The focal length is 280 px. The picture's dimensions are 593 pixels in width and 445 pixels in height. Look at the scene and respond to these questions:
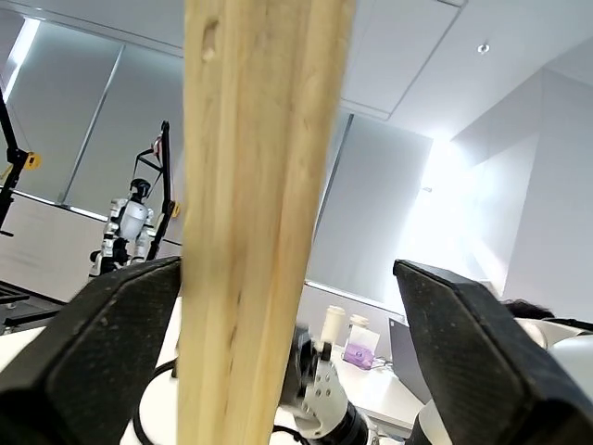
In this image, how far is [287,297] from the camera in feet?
0.278

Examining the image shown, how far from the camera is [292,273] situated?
0.274ft

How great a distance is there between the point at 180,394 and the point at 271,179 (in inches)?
3.09

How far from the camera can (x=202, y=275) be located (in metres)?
0.085

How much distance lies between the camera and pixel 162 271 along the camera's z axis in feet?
0.281

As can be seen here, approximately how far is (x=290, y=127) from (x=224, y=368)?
0.075 m

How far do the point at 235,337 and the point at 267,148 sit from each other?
0.057 m

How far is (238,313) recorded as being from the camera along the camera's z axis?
8.4 centimetres

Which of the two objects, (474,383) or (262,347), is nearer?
(474,383)

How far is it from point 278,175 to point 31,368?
63mm

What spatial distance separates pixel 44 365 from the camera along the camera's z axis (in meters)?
0.044

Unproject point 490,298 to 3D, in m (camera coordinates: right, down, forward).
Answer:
(0.047, 0.013, 0.068)

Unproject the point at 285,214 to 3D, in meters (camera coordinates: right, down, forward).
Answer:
(-0.003, -0.008, 0.080)

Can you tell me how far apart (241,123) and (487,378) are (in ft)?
0.282

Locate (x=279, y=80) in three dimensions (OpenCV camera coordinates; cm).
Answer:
(-0.4, -4.3, 7.4)

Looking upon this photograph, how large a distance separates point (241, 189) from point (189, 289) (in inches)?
1.43

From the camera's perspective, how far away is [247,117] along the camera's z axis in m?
0.076

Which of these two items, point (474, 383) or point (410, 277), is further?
point (410, 277)

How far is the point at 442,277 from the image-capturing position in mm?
76

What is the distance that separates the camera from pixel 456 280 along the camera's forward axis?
0.076 metres

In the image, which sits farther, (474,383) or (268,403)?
(268,403)
